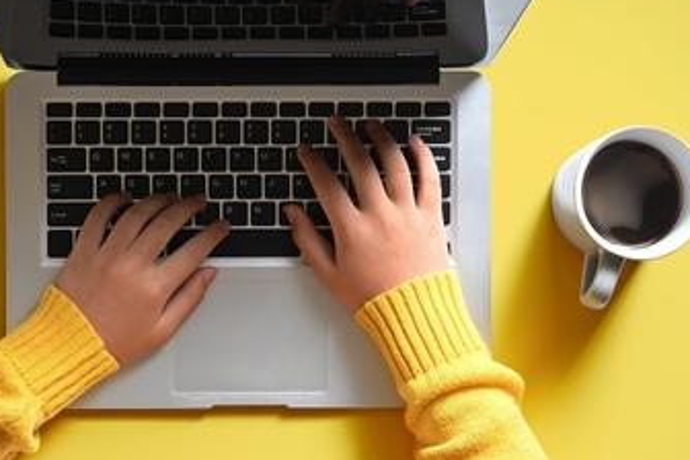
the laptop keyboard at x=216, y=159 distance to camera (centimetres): 108.4
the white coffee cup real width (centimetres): 8.8
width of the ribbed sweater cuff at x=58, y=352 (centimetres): 7.0
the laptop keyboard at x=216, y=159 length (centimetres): 26.2
